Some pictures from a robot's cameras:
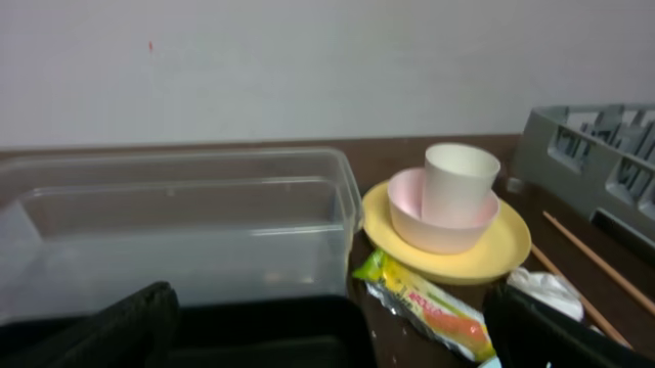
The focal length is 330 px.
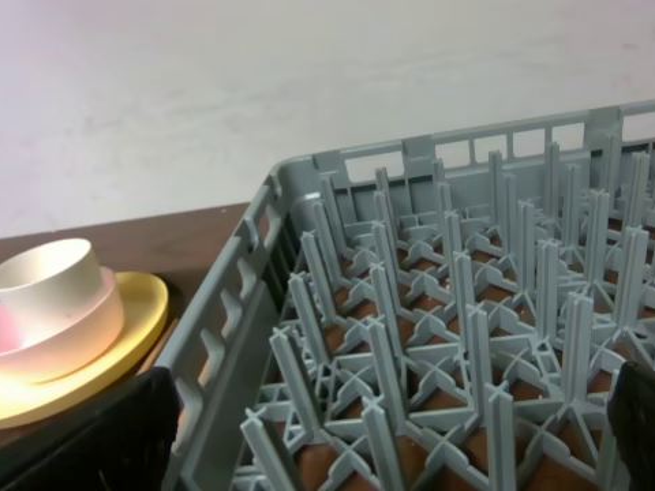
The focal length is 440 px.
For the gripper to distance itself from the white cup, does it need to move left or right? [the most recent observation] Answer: right
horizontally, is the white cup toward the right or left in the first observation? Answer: right
